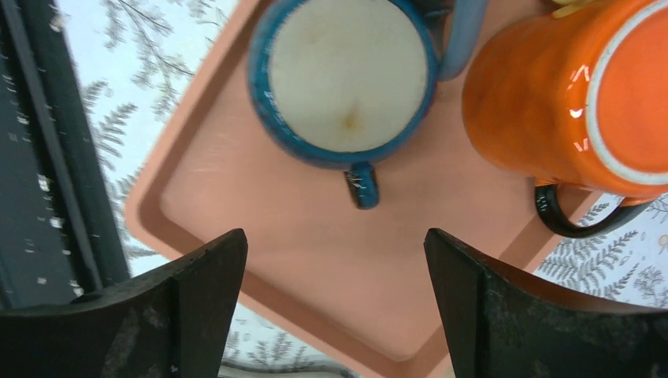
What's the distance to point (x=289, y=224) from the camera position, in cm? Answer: ~21.6 cm.
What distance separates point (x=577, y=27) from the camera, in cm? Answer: ~12.9 cm.
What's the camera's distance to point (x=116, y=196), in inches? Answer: ~8.5 in.
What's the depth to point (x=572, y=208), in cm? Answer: ~21.0 cm.
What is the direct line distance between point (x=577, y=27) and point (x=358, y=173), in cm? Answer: ~10.4 cm.
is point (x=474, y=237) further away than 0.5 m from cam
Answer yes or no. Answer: No.
